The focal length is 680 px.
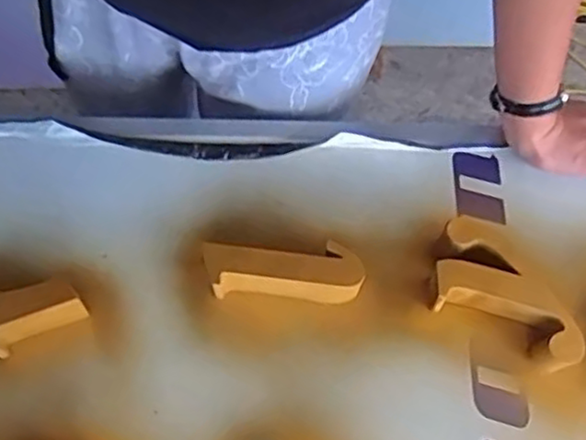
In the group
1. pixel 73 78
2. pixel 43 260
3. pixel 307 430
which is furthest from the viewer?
pixel 73 78

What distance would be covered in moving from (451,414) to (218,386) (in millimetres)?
183

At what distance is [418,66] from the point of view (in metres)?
1.672

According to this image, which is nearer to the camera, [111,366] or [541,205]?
[111,366]

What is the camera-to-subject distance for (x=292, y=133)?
64.4 centimetres

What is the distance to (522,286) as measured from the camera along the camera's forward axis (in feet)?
1.741

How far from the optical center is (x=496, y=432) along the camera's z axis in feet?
1.726

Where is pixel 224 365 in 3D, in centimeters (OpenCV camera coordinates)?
(-5.5, 11.7, 54.1)

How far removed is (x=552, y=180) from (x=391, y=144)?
0.496ft

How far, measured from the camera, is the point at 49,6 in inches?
25.30

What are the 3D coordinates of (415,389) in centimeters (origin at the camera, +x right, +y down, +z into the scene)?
(9.6, 13.4, 53.5)

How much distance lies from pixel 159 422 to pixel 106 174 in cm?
22.8

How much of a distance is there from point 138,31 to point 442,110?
1.136 m

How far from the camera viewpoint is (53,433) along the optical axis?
523mm

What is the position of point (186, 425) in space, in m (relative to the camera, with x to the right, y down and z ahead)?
(-0.083, 0.160, 0.521)

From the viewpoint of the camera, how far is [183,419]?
523 mm

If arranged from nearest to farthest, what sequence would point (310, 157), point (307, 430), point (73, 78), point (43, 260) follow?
point (307, 430) < point (43, 260) < point (310, 157) < point (73, 78)

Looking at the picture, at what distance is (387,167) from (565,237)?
0.167 metres

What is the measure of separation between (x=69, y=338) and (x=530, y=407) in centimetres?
37.4

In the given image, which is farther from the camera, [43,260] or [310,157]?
[310,157]

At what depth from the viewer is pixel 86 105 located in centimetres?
77.8

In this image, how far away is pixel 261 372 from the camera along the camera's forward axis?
538 millimetres

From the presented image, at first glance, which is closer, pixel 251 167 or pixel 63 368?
pixel 63 368
